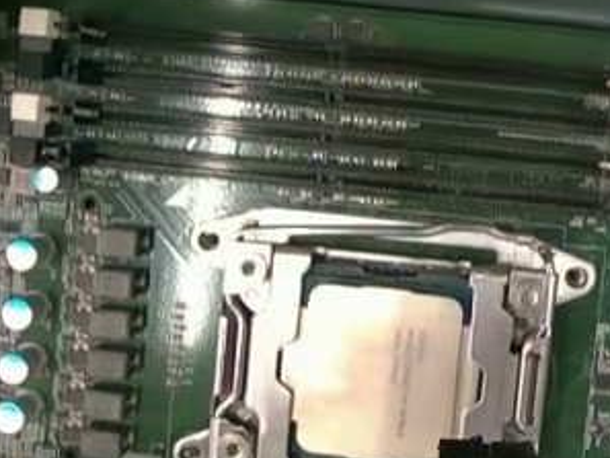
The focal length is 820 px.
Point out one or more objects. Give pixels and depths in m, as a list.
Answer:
- cpu [380, 358]: 0.206 m

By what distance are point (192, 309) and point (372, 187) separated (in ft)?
0.188

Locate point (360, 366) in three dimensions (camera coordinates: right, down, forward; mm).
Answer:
(14, 34, 207)

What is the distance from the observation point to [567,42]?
7.70 inches

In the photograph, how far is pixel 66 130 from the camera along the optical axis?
21.1 cm

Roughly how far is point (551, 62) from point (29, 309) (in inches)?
5.76

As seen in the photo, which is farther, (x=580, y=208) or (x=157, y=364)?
(x=157, y=364)

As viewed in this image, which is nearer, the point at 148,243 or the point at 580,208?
the point at 580,208

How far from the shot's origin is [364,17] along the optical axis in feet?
0.673

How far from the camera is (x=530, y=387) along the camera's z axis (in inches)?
7.96

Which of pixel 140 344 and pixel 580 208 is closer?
pixel 580 208

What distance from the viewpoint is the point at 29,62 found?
20.3 cm

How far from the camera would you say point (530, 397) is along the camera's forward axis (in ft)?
0.665

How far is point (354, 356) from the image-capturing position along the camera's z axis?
20.7cm

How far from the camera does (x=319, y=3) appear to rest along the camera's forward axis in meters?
0.208

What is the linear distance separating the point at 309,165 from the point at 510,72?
57 mm

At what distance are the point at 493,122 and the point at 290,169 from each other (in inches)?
2.11

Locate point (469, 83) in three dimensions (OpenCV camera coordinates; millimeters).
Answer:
(42, -37, 201)
